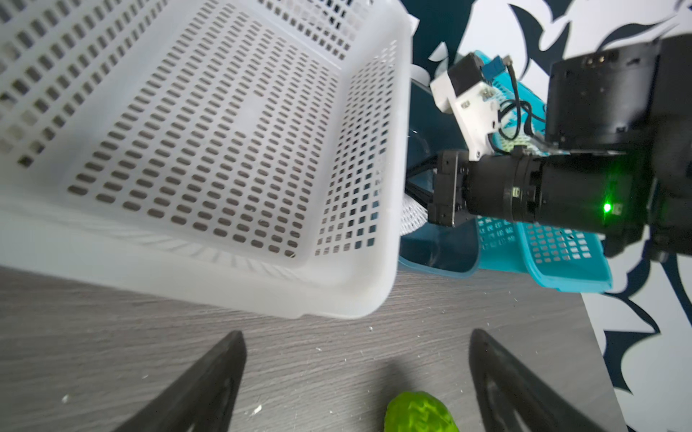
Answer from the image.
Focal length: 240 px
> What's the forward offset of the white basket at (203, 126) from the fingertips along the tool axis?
178 mm
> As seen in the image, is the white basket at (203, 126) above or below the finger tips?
above
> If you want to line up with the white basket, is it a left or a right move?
left
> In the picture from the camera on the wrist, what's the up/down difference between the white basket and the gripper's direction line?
up 48 mm
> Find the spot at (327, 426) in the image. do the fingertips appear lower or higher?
higher
